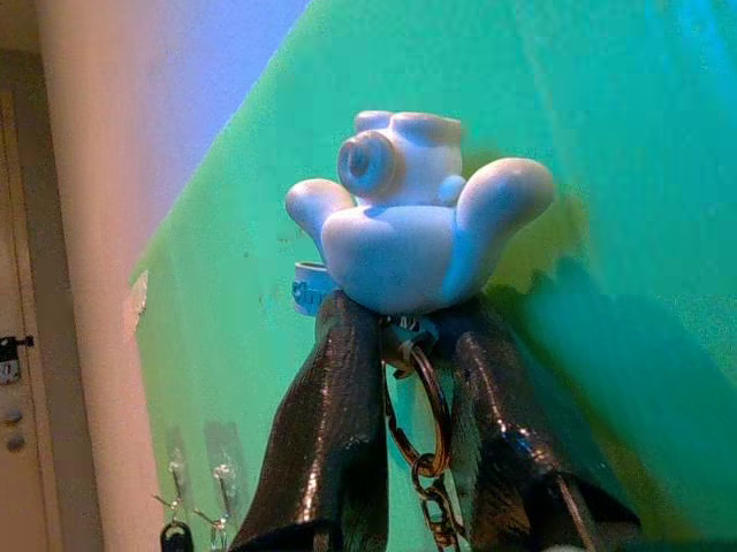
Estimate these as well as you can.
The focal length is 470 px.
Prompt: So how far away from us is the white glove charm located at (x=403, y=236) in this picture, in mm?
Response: 83 millimeters

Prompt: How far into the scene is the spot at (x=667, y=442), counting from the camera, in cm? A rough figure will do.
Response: 8 centimeters

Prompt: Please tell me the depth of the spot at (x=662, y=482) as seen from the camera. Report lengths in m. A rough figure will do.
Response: 0.08 meters

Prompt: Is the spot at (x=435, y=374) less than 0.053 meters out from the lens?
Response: no

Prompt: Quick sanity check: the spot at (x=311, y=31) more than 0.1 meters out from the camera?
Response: yes

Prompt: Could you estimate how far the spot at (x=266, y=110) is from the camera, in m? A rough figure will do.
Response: 0.17 meters

